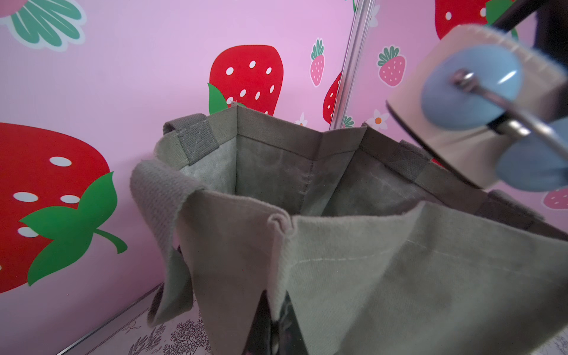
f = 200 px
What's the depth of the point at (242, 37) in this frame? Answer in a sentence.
The point at (242, 37) lies at roughly 307 mm from the camera.
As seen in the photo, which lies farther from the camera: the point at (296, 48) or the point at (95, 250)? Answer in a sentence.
Of the point at (296, 48) and the point at (95, 250), the more distant from the viewpoint is the point at (296, 48).
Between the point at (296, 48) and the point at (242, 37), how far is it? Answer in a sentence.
Measured point to point, the point at (242, 37) and the point at (296, 48) are 151 mm apart.
